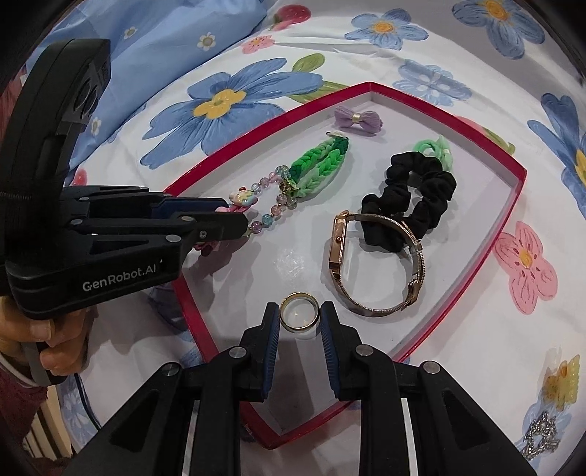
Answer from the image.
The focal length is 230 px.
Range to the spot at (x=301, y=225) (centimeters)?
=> 16.3 cm
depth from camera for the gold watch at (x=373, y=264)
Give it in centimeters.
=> 13.8 cm
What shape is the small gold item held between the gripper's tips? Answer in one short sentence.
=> It is a round ring shape.
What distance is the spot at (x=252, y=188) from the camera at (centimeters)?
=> 18.4 cm
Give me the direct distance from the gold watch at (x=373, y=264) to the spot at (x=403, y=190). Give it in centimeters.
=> 5.6 cm
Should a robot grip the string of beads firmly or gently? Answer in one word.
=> Gently
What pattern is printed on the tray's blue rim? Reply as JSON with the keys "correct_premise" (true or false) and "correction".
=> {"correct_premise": false, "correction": "The tray's rim is red, not blue, and it looks plain."}
